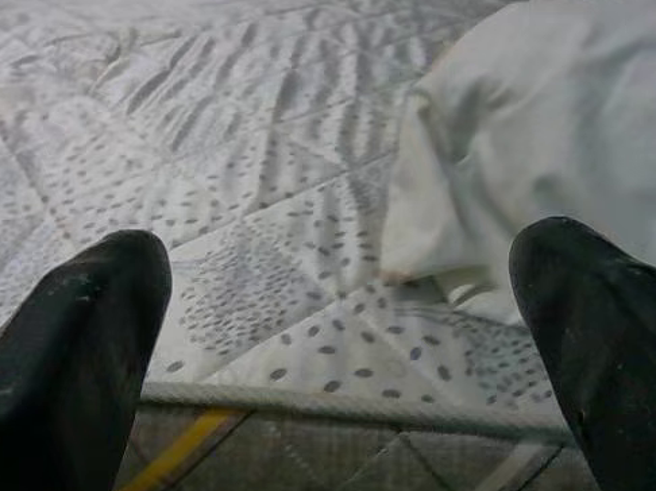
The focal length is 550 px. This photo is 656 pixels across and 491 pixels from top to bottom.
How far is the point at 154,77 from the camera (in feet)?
1.872

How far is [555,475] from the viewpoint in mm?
254

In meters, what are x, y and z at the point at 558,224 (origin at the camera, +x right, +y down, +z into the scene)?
(0.040, -0.004, 0.097)

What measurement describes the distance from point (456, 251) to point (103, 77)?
0.455 meters

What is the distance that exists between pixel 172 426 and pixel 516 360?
0.170 meters

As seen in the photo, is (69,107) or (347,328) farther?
(69,107)

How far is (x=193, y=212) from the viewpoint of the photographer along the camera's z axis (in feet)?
1.235

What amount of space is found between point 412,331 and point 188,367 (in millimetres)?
117

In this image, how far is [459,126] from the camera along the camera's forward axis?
30.8 cm

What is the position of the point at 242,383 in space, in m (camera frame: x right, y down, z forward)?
(-0.042, 0.067, 0.270)

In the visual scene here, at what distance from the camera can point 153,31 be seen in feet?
2.260

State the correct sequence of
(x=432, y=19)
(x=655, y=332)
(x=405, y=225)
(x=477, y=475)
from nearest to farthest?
(x=655, y=332) < (x=477, y=475) < (x=405, y=225) < (x=432, y=19)

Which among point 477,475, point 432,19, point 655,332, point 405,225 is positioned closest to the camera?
point 655,332

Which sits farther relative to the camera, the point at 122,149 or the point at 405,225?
the point at 122,149

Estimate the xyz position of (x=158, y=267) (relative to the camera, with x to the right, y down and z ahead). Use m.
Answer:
(-0.031, 0.004, 0.099)

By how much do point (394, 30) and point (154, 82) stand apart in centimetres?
30.6

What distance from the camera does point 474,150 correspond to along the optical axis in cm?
30.2

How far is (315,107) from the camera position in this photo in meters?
0.504

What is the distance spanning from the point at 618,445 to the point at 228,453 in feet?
0.729

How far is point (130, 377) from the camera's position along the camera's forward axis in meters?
0.085

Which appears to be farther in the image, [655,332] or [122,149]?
[122,149]

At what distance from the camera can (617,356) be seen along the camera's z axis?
0.072 m

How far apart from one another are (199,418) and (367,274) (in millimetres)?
124
